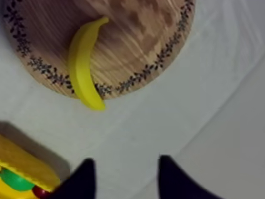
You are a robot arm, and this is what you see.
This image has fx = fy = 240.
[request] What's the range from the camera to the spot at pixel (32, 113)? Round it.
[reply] It's roughly 37 centimeters from the lens.
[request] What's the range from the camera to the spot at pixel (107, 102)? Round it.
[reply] It's roughly 42 centimeters from the lens.
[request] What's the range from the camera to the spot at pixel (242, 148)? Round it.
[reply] It's roughly 49 centimeters from the lens.
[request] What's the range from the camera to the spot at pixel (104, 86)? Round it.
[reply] It's roughly 39 centimeters from the lens.
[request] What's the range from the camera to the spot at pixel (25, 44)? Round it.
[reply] It's roughly 31 centimeters from the lens.
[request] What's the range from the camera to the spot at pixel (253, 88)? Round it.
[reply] It's roughly 52 centimeters from the lens.
